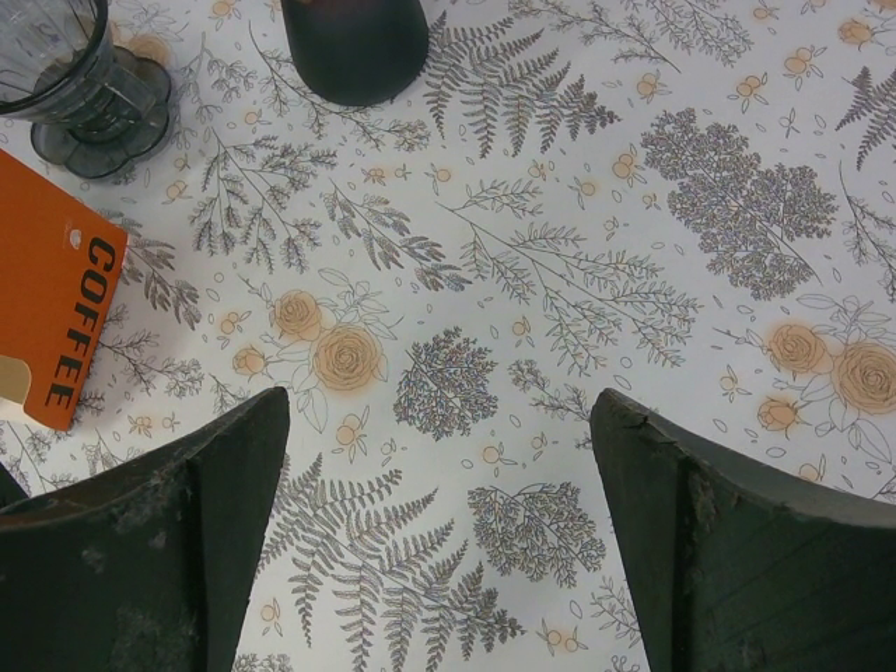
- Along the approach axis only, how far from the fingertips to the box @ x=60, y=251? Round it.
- Around 0.14 meters to go.
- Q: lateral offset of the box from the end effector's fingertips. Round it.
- About 0.20 meters to the left.
